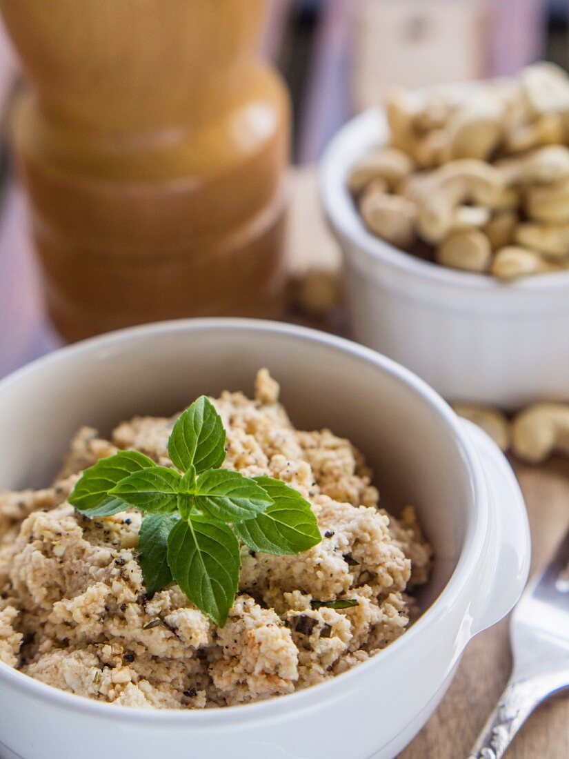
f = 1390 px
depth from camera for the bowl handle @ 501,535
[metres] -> Roughly 0.289m.
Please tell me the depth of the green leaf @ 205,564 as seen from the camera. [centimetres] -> Roughly 27.7cm.
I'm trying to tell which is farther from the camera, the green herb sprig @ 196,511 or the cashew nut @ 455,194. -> The cashew nut.
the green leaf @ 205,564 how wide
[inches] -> Roughly 0.5in.
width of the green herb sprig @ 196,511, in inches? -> Roughly 1.9in.
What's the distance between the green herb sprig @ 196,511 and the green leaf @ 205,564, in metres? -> Roughly 0.016m.
